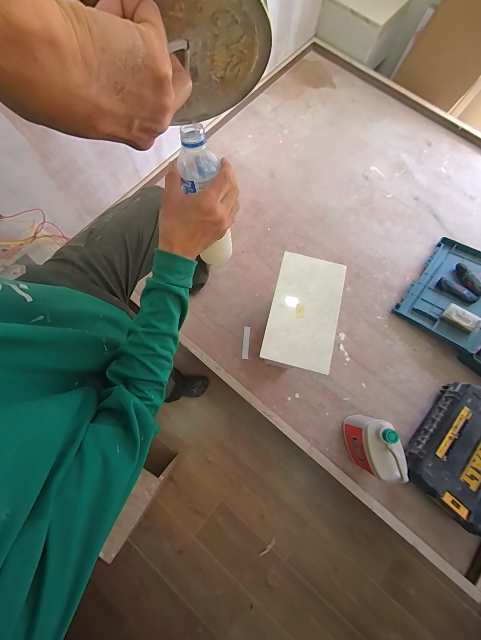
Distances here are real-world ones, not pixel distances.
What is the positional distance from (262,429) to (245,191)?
1199mm

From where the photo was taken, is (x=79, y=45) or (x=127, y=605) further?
(x=127, y=605)

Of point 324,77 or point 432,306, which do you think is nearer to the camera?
point 432,306

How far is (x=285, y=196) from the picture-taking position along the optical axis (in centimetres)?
119.7

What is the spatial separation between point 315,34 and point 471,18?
2.443 ft

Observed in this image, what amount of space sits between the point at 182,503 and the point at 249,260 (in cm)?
119.7

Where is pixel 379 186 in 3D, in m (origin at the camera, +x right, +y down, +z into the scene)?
(0.715, -0.687, 1.249)

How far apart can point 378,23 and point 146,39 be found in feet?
6.28

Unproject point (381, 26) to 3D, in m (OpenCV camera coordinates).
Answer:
(0.725, -1.515, 1.250)

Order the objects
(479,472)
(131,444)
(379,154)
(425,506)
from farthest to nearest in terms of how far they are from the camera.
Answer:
(379,154) → (425,506) → (479,472) → (131,444)

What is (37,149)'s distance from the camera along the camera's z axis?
2.500 ft

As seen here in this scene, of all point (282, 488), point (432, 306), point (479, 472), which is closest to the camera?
point (479, 472)

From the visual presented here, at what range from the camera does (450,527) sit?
0.81 metres

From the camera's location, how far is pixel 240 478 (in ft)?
3.85

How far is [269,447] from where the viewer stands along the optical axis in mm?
1230

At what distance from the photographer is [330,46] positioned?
1391 mm

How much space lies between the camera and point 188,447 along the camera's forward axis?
1.22 m

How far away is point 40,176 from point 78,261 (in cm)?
55.5

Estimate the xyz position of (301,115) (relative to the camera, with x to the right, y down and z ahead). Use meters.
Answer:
(0.329, -1.110, 1.313)

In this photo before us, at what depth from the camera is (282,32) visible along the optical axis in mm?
1196

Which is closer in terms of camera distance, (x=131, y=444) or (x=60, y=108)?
(x=60, y=108)

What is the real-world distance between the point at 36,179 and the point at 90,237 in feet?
1.69

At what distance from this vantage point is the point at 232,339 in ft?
3.34
